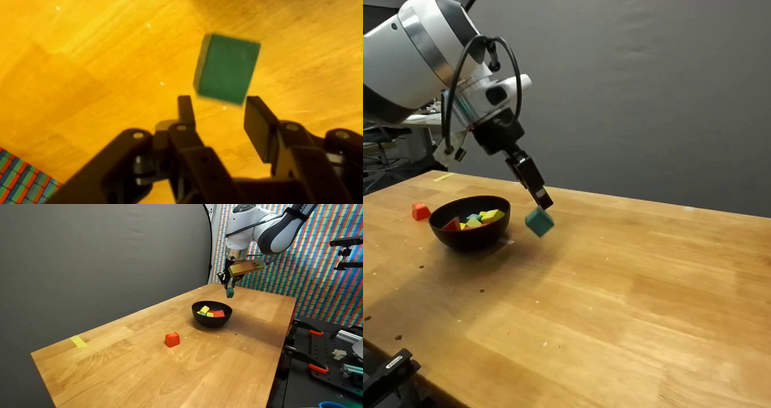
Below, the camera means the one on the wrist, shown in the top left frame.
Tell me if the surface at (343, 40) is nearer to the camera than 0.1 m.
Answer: No.
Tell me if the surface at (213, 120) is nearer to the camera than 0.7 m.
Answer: Yes.
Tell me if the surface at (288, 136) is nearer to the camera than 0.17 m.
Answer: Yes.
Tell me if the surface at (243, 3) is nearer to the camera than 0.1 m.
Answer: No.
